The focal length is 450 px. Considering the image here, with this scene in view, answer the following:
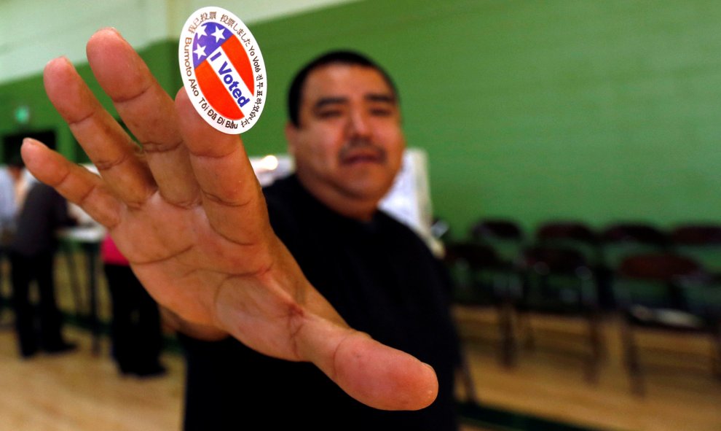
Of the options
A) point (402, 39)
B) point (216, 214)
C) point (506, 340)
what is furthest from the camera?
point (402, 39)

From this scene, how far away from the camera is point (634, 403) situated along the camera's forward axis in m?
2.44

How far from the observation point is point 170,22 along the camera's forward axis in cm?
32

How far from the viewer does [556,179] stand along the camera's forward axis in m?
4.33

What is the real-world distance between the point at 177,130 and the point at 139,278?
0.13 m

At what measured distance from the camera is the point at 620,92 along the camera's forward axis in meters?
3.96

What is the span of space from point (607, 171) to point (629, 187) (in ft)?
0.78

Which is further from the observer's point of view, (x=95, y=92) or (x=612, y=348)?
(x=612, y=348)

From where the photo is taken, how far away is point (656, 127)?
3.74 m

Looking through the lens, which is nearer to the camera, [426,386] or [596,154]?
[426,386]

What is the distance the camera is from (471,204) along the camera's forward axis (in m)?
4.81

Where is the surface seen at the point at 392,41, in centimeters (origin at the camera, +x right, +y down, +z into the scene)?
(35, -190, 488)

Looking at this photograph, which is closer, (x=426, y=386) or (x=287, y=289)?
(x=426, y=386)

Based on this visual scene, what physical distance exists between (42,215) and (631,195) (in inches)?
170

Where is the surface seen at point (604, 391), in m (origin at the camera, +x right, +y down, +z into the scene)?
(1.42, 1.02, 2.59)

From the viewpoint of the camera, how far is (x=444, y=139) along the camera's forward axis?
4.92 metres

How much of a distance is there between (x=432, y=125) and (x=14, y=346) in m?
4.25

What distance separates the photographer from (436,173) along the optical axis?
16.5ft

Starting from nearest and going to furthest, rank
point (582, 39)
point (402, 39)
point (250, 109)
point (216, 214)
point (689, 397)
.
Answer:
point (250, 109), point (216, 214), point (689, 397), point (582, 39), point (402, 39)

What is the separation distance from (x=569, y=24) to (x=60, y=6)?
15.1ft

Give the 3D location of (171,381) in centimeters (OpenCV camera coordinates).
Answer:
(-116, 102, 273)

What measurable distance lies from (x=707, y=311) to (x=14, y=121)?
12.6 ft

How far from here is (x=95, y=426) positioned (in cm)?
209
